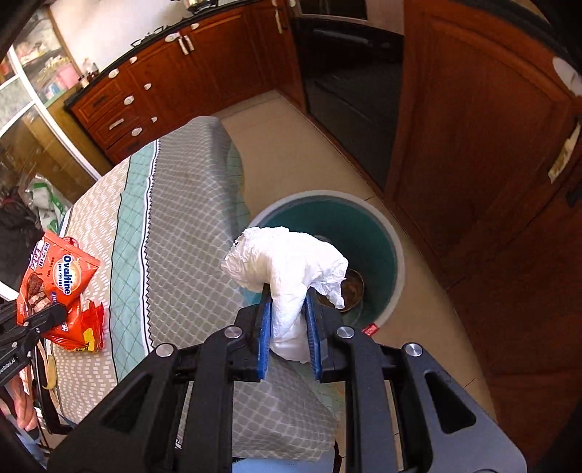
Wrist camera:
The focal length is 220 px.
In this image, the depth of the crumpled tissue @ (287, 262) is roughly 4.1 inches.
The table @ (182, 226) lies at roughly 11.4 inches from the camera.
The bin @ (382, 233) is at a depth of 11.8 inches.
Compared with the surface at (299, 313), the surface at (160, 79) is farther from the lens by 31.7 inches.
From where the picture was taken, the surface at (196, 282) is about 9.6 inches away.
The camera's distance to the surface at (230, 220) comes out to 11.9 inches.
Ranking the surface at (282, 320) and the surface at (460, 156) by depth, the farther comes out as the surface at (460, 156).
